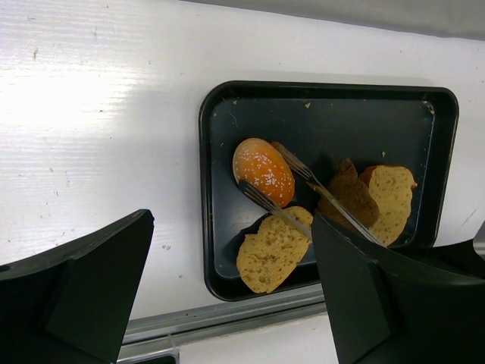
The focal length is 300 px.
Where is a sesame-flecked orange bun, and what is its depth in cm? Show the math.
Location: (263, 171)
Edge pixels: (235, 152), (294, 185)
Size in the image = √((294 − 235)² + (185 − 152)²) = 68 px
Real size ≈ 7.0 cm
Distance = focal length × real size / size in the image = 300 × 7.0 / 68 = 30.9 cm
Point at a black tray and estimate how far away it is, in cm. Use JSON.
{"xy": [379, 114], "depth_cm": 36.9}
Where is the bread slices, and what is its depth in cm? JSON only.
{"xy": [273, 250], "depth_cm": 33.4}
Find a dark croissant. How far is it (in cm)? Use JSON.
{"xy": [350, 193], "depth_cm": 33.0}
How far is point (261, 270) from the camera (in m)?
0.327
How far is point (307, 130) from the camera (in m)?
0.341
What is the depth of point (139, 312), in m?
0.329
